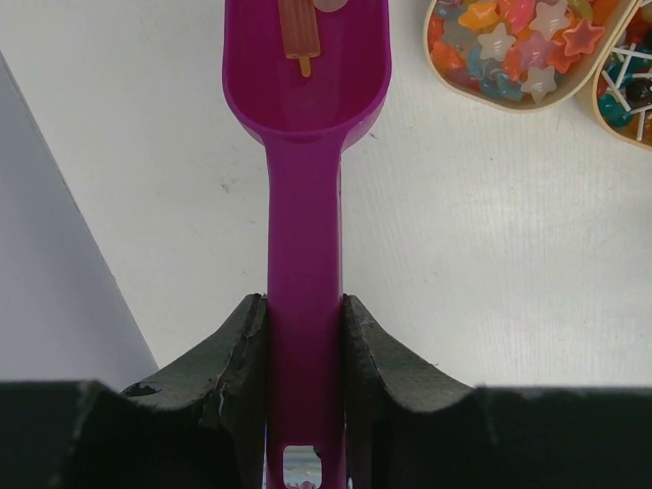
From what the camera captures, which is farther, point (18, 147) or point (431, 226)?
point (18, 147)

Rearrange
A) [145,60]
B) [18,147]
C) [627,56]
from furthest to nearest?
[18,147], [145,60], [627,56]

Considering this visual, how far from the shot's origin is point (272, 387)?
0.12m

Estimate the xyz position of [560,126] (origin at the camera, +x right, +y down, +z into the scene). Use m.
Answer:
(0.164, -0.082, 0.313)

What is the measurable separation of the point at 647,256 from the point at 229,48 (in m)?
0.35

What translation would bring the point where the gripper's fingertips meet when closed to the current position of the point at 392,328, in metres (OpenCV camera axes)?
(0.069, 0.060, 0.272)

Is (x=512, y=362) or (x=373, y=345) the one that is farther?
(x=512, y=362)

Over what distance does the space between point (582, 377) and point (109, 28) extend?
0.50m

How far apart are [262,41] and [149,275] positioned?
14.02 inches

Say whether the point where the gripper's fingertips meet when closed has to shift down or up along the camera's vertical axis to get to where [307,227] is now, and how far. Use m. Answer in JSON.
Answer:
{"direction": "up", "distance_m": 0.025}

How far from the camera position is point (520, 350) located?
15.94 inches

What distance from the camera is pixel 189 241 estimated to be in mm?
422

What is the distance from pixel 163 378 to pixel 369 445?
3.7 centimetres

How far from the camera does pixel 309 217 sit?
0.13 meters

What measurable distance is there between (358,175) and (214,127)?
0.12 metres

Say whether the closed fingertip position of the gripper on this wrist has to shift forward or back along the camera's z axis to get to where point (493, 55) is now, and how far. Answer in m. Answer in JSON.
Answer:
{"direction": "forward", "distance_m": 0.124}

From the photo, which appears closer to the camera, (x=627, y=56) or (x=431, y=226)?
(x=627, y=56)

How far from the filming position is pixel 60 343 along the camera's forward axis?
0.45 meters

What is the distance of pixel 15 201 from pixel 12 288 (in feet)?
0.28

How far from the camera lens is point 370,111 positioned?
0.14 m

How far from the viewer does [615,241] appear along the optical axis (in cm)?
34.3

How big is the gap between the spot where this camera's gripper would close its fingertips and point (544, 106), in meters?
0.21

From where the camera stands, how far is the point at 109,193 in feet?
1.36

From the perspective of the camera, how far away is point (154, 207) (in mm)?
412

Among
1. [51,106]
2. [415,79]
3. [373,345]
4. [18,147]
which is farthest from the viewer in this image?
[18,147]

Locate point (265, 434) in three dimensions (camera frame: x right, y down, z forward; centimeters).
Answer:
(-1.6, 4.9, 11.4)

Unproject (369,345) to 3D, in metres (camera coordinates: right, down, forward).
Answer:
(0.009, 0.022, 0.097)
